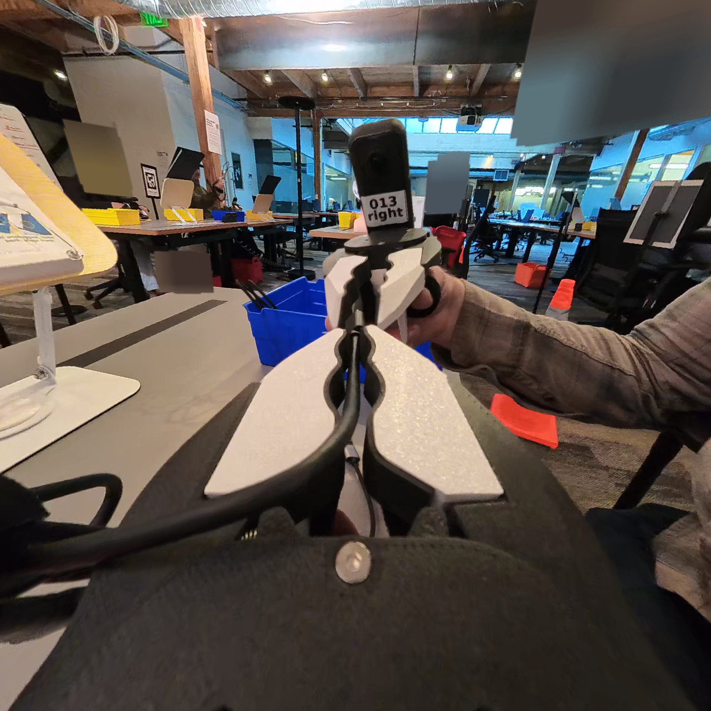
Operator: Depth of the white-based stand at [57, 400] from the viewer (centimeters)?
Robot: approx. 37.8 centimeters
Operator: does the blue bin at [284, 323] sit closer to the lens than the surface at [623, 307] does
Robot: yes
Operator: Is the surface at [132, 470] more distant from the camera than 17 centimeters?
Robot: yes
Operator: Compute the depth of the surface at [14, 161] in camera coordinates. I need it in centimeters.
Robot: approx. 36.5 centimeters
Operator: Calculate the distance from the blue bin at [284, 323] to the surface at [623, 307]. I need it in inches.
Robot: approx. 103.1 inches
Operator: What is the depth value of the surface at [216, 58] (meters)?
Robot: approx. 3.728 meters
